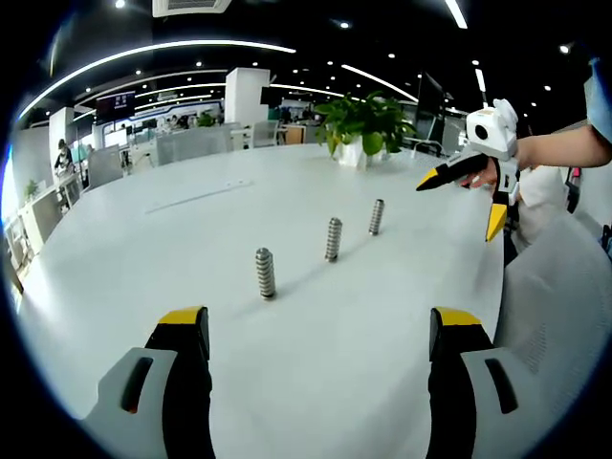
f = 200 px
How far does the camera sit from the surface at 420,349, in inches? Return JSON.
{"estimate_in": 5.6}

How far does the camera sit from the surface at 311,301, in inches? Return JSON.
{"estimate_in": 7.7}

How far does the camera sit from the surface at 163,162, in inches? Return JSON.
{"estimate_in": 31.4}

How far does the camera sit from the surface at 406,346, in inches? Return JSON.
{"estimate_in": 5.8}

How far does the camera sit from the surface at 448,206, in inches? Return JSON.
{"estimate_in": 18.2}

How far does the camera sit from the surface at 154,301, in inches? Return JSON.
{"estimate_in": 6.4}

